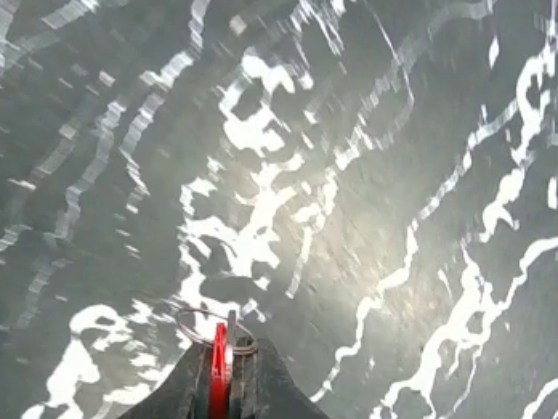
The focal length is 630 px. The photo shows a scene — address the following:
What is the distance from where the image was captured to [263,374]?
0.111m

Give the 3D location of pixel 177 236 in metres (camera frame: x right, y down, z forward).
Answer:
(-0.046, 0.013, 0.282)

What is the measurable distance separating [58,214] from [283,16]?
0.134 m

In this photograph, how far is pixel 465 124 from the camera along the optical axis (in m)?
0.291

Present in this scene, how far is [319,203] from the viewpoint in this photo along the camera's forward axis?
0.286 meters

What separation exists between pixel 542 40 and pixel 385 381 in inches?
6.66

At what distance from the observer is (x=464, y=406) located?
28.1 cm

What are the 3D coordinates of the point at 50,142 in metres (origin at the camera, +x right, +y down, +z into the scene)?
(-0.102, -0.030, 0.284)

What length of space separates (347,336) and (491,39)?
0.149 m

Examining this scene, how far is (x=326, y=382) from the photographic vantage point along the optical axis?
28.0 centimetres

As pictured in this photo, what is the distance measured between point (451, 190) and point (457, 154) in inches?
0.63

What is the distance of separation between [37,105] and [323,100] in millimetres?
127

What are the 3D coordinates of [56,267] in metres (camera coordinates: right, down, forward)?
(-0.100, 0.026, 0.279)

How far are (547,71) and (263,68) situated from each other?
12.8 cm

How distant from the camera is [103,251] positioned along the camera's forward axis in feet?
0.921

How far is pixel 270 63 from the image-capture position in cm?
29.0

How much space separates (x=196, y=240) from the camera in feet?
0.927

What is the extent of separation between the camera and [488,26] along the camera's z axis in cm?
29.5
